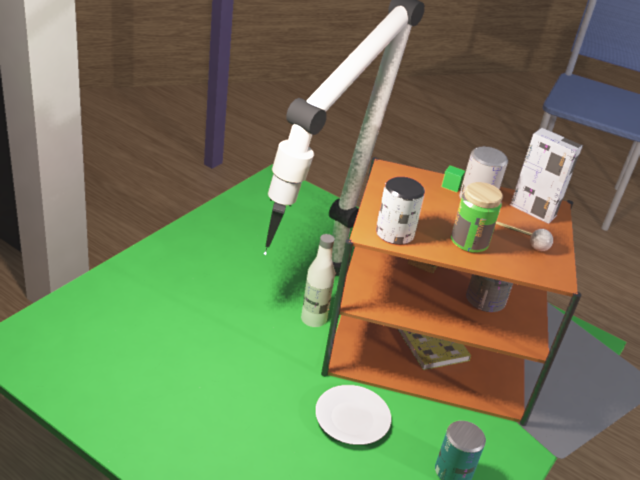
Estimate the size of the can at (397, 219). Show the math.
True span ≈ 12.7 cm
Endpoints: (392, 243), (407, 177)
Apparent span = √((407 - 392)² + (243 - 177)²) = 68 px
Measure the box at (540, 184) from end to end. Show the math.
True span ≈ 17.5 cm
Endpoints: (530, 214), (559, 136)
Apparent span = √((559 - 530)² + (214 - 136)²) = 83 px
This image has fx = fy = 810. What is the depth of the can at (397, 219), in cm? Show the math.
Depth = focal length · true span / apparent span = 810 · 12.7 / 68 = 151.3 cm
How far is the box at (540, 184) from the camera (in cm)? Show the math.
Depth = focal length · true span / apparent span = 810 · 17.5 / 83 = 170.8 cm
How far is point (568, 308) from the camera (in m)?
1.485
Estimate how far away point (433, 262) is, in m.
1.494
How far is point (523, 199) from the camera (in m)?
1.656
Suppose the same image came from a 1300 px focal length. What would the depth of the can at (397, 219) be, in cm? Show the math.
Depth = focal length · true span / apparent span = 1300 · 12.7 / 68 = 242.8 cm
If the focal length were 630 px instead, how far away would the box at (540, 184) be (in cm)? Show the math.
Depth = focal length · true span / apparent span = 630 · 17.5 / 83 = 132.8 cm
